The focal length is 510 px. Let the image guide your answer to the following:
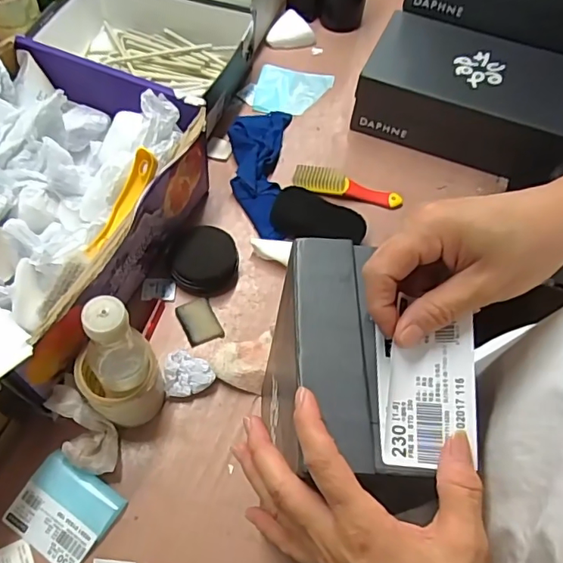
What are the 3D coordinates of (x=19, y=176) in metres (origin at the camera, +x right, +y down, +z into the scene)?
(-0.316, -0.126, 0.593)

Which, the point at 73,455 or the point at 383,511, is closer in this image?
the point at 383,511

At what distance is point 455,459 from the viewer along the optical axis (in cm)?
27.2

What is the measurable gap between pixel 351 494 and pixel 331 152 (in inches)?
25.66

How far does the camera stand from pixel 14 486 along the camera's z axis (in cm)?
51.8

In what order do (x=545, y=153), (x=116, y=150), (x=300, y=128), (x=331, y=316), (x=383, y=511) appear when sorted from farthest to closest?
(x=300, y=128)
(x=545, y=153)
(x=116, y=150)
(x=331, y=316)
(x=383, y=511)

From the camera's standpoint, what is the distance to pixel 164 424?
1.883ft

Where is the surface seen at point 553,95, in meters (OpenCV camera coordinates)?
(0.365, -0.248, 0.765)

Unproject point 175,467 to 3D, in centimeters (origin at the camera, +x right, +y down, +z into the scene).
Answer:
(-12.1, 21.3, 55.2)

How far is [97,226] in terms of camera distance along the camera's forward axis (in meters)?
0.58

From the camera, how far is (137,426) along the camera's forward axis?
0.56 metres

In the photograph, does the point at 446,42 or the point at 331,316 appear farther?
the point at 446,42

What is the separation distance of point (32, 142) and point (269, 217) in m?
0.32

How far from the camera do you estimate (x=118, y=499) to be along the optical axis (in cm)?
51.5

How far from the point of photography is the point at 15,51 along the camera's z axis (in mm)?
683

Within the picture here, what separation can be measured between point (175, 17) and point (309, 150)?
0.33 metres

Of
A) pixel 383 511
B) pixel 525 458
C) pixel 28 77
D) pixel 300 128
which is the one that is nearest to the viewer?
pixel 383 511

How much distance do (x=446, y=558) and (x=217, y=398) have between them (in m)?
0.38

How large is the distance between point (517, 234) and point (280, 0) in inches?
32.52

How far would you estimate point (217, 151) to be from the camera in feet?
2.62

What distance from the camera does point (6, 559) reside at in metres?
0.48

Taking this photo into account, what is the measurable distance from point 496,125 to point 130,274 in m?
0.53

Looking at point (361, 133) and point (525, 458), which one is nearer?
point (525, 458)
